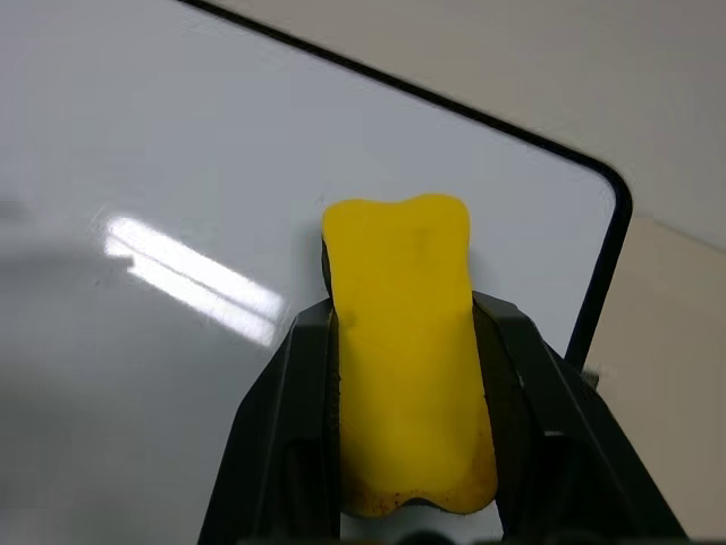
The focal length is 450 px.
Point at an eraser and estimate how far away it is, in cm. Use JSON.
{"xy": [405, 341], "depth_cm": 9.1}
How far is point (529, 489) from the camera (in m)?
0.067
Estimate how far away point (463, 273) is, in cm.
9.8
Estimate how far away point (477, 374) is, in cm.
8.9
